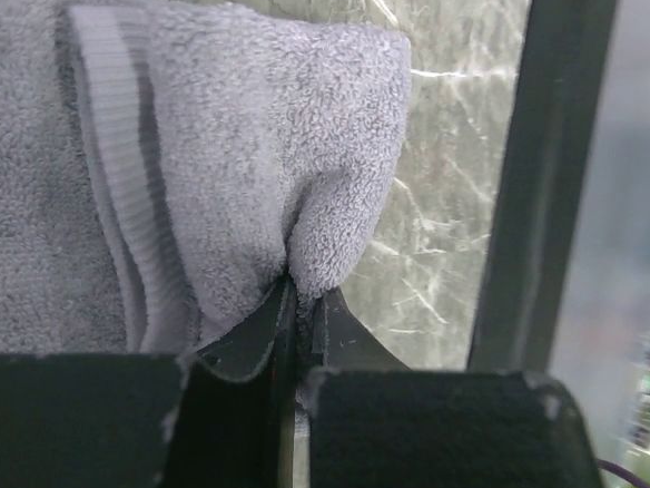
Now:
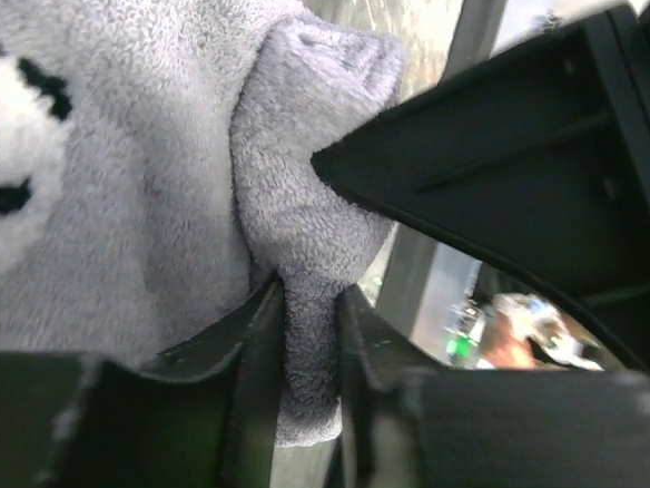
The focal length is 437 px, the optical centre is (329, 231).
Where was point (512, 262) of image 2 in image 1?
moved
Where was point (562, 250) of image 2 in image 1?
out of view
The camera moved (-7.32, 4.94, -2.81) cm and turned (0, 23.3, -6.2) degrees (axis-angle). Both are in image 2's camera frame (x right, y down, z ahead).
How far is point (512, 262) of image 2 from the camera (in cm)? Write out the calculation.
Same point in image 1: it moved, so can't triangulate
Depth by eye: about 10.9 cm
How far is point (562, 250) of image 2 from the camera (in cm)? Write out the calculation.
Same point in image 1: out of view, so can't triangulate
Depth by eye: about 10.7 cm
